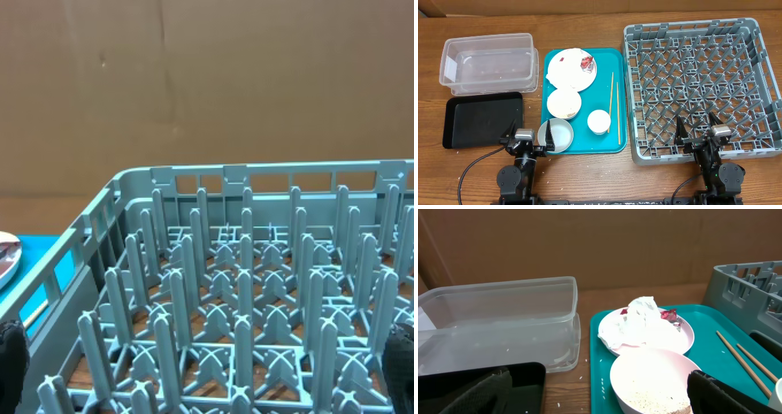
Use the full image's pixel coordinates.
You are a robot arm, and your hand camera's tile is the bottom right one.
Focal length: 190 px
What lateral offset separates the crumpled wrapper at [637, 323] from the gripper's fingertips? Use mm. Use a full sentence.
The side-to-side move that centers the gripper on the crumpled wrapper at [637, 323] is 73 millimetres right.
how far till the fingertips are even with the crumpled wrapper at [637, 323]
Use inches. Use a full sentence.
Along the tool axis, the crumpled wrapper at [637, 323] sits beyond the tool tip by 9.8 inches.
